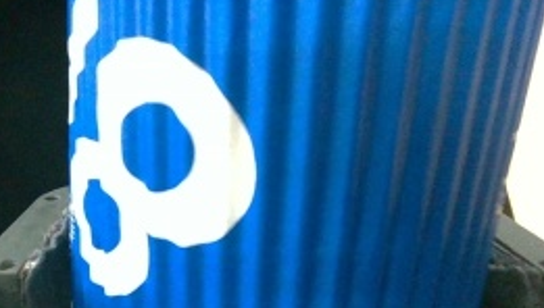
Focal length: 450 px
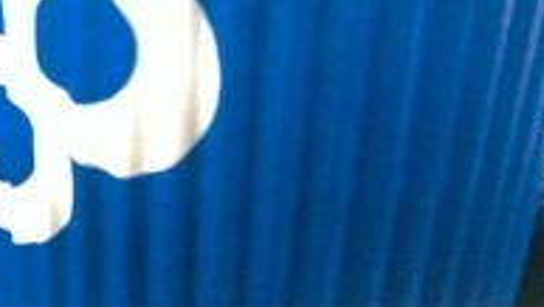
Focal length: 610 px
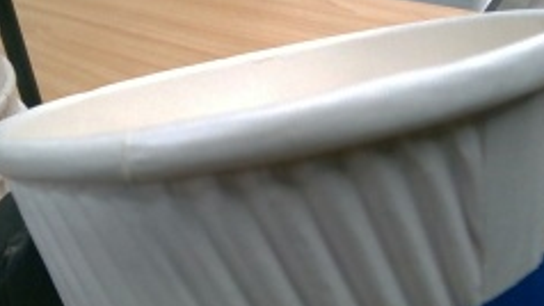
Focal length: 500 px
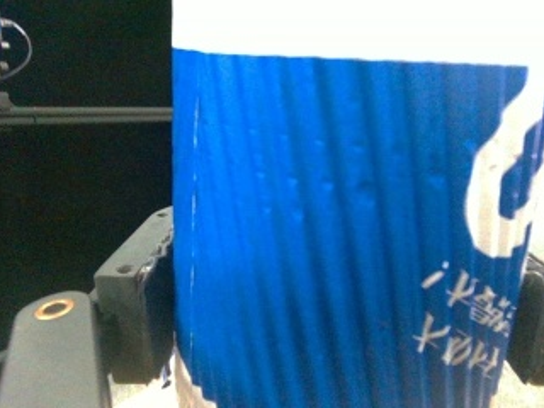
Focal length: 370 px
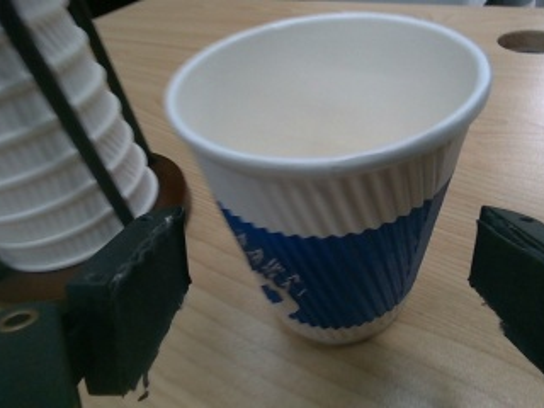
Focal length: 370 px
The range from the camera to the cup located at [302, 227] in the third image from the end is 5 cm.
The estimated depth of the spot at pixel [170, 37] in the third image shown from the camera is 37 cm.
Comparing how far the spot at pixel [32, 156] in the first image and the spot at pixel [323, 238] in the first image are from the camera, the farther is the spot at pixel [32, 156] in the first image.
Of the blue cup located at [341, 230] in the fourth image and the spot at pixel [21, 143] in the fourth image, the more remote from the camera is the spot at pixel [21, 143] in the fourth image.
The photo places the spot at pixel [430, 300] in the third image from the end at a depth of 5 cm.
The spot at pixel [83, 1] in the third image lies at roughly 45 cm from the camera.
